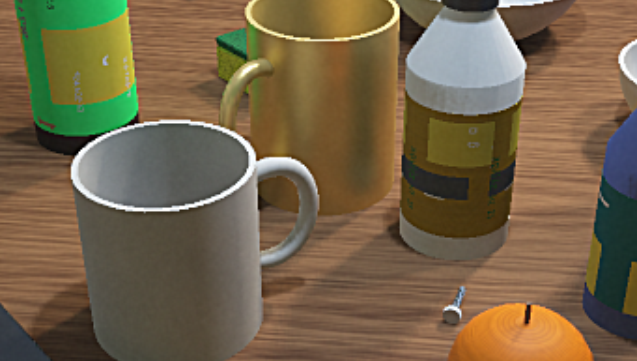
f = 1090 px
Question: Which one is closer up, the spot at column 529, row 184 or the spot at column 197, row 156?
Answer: spot at column 197, row 156

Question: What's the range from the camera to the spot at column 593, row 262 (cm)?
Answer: 55.6

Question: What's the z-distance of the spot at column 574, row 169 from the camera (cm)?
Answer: 70.2

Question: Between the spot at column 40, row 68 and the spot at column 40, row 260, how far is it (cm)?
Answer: 14.0

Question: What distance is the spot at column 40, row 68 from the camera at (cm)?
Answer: 69.4

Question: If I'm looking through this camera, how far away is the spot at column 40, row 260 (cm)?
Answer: 61.7

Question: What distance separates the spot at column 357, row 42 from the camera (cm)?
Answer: 60.3

